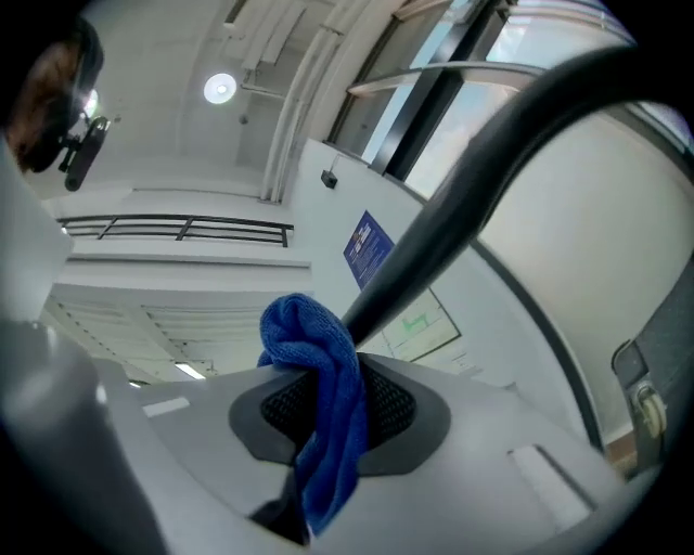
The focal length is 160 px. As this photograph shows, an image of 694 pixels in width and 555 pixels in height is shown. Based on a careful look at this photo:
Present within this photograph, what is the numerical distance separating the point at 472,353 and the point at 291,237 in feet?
7.57

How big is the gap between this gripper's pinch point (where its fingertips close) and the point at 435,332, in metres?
0.47

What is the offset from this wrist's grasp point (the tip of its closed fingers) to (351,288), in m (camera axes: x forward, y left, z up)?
(0.777, -0.034, -0.019)

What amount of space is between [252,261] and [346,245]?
2.920ft

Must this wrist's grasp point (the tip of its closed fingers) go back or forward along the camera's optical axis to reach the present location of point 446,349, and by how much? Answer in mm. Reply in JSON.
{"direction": "forward", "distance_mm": 317}

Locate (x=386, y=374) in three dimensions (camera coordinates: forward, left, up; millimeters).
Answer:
(76, -20, -51)

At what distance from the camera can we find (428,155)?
851 millimetres

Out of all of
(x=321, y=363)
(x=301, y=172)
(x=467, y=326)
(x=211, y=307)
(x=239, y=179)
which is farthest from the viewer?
(x=239, y=179)

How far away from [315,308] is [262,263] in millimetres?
1473

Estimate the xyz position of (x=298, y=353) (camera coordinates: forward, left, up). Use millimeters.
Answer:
(80, 25, -41)

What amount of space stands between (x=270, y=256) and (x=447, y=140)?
1583mm

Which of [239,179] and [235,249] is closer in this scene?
[235,249]

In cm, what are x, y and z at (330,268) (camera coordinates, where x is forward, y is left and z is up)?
(114.6, 11.8, 5.1)

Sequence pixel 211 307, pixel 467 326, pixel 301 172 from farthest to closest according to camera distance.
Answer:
pixel 301 172
pixel 211 307
pixel 467 326

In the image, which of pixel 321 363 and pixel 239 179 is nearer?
pixel 321 363

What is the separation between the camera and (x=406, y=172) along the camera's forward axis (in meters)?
1.00

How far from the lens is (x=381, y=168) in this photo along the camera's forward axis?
3.387 ft

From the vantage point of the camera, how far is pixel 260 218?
233.1cm

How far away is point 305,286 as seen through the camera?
4.736 feet

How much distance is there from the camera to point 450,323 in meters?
0.42

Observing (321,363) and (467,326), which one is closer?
(321,363)

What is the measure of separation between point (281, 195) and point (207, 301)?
2363 millimetres

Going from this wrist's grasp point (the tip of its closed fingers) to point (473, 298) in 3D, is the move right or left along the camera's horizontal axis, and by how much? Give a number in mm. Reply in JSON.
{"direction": "right", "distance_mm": 346}

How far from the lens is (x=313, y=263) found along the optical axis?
1.45 metres

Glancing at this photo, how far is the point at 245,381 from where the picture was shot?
60 millimetres

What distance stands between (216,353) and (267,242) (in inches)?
81.86

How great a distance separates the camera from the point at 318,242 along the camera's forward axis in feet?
4.50
